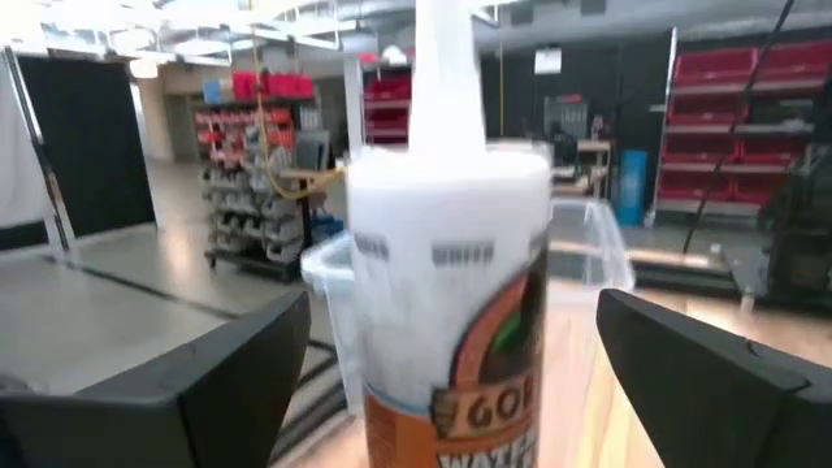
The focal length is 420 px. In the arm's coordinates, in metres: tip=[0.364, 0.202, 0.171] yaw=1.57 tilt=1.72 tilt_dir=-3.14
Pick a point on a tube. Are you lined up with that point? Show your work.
Tube: pixel (449, 286)
Where the gripper would land, going straight down: (458, 311)
Error right in the image ≈ -0.003 m
Error up in the image ≈ -0.023 m (measured in the arm's xy plane; from this camera angle, the point appears above the landing spot)
Image right, in the arm's axes = (cos(yaw), sin(yaw)) = (cos(1.57), sin(1.57)) = (0.001, 1.000)
Image up, in the arm's axes = (-sin(yaw), cos(yaw)) = (-1.000, 0.001)
Move = error right · image right + error up · image up = -0.003 · (0.001, 1.000) + (-0.023) · (-1.000, 0.001) = (0.023, -0.003) m
New position = tip + move = (0.364, 0.202) + (0.023, -0.003) = (0.387, 0.199) m
Length of the move = √(0.023² + (-0.003)²) = 0.023 m
Lined up (within 0.02 m)? 0.023 ≥ 0.02, so no
